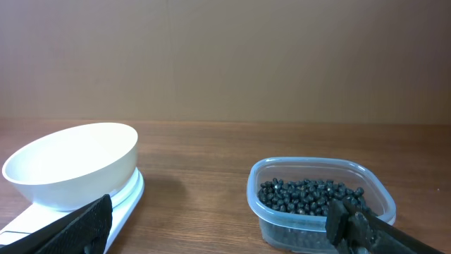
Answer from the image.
- Scanning sideways across the image, starting from which edge, right or left, would the bowl near (72,166) turn up later?
- right
- Gust hitting the scale near (38,216) on its centre-facing side: would it move right or left in the photo?
- left
